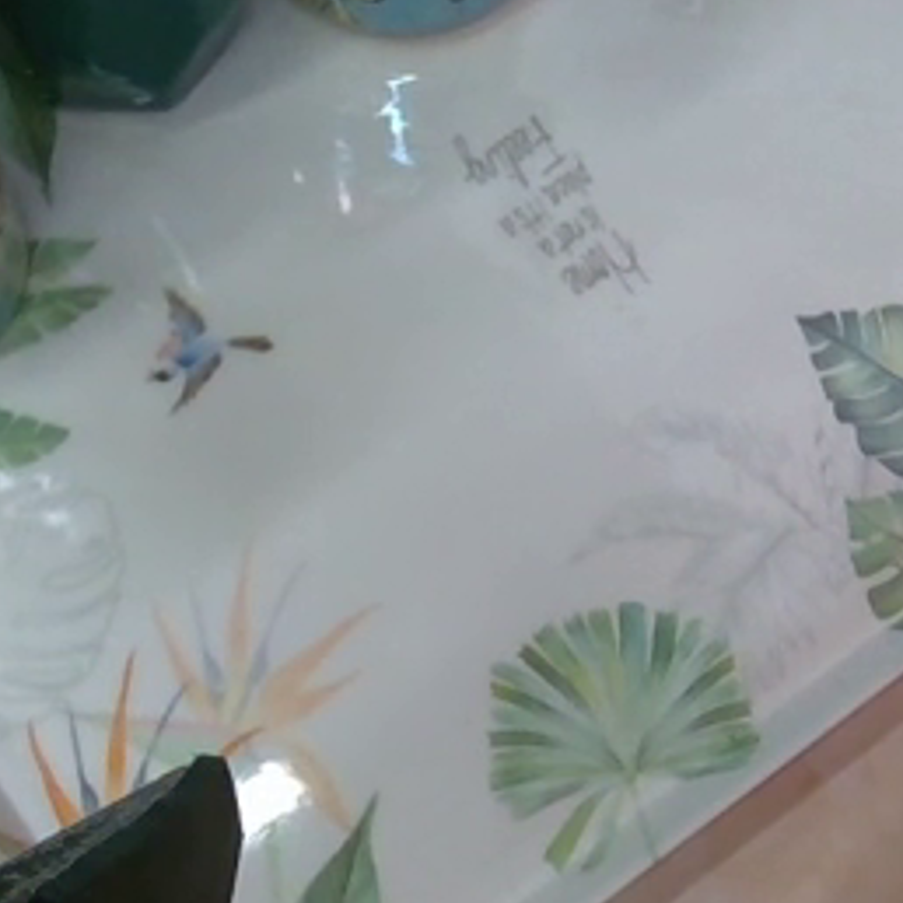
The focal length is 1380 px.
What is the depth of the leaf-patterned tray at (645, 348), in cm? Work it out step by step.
Physical size ≈ 24.0 cm
Edge pixels: (318, 18), (838, 712)
Size in pixels = √((838 − 318)² + (712 − 18)²) = 867 px
Distance from the camera = focal length × physical size ÷ size in pixels = 1380 × 24.0 ÷ 867 = 38.2 cm
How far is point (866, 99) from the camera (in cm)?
40.9
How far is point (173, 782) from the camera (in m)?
0.133
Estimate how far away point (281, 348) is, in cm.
36.0
